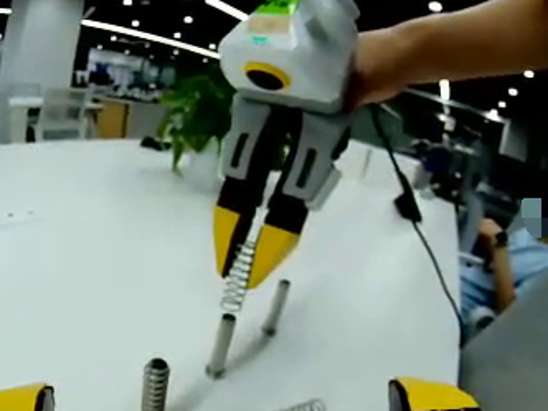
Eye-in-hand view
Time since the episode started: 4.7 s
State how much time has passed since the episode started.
4.7 s
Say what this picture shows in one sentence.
A hand-held gripper with yellow and black fingertips holds a metal spring at the top of an upright pin on a white table.
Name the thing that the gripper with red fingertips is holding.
The gripper's fingertips are yellow and black, not red, and it is holding a metal spring.
What depth would a depth sensor at the camera report for the bare pin near (276, 304) (inches)? Digits only.
12.8
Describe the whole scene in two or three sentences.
Several metal pins stand on a white table, and a person's hand holds a grey and white gripper that is positioning a spring over one of them. Another spring lies at the bottom edge of the view, near the yellow tips of the camera's own gripper. Behind the table are a green plant, a black cable, a seated person in blue and a large room with ceiling lights.
